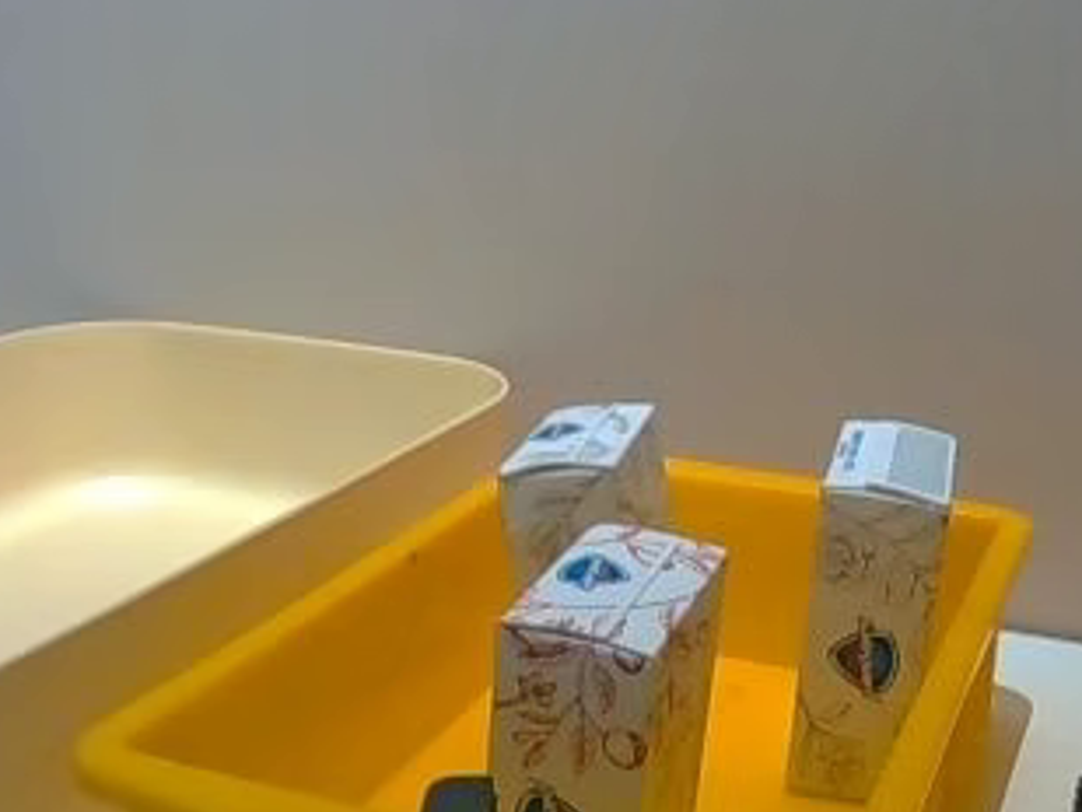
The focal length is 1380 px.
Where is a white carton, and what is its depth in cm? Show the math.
Location: (887, 491)
Edge pixels: (848, 799), (896, 424)
Size in the image = √((896 − 848)² + (799 − 424)²) = 378 px
Real size ≈ 11.1 cm
Distance from the camera = focal length × real size ÷ size in the image = 1380 × 11.1 ÷ 378 = 40.5 cm
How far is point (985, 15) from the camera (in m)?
0.460
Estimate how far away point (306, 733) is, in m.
0.371
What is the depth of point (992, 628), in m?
0.378
